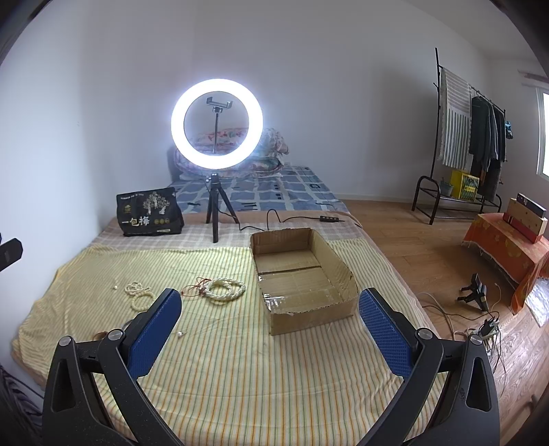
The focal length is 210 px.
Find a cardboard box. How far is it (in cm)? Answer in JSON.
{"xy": [307, 287], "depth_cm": 43.3}
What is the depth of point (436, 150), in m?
1.331
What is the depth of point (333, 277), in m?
0.441
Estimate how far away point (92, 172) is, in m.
0.556
